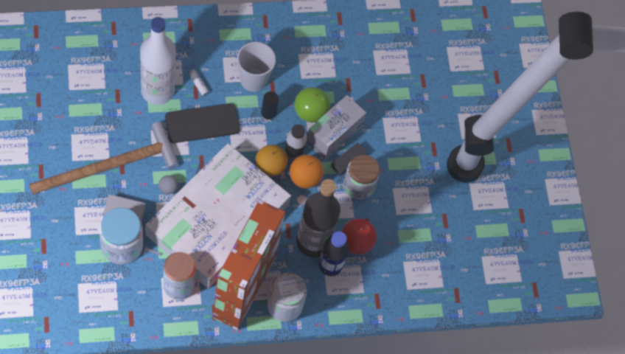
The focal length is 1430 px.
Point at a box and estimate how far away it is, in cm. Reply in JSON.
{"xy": [335, 127], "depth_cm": 318.0}
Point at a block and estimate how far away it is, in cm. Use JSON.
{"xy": [347, 158], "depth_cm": 320.8}
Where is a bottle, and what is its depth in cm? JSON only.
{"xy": [334, 254], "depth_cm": 300.5}
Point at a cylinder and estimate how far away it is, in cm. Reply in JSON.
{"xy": [270, 105], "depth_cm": 318.9}
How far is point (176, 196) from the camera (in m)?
3.089
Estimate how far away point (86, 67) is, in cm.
326.0
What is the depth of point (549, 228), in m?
3.212
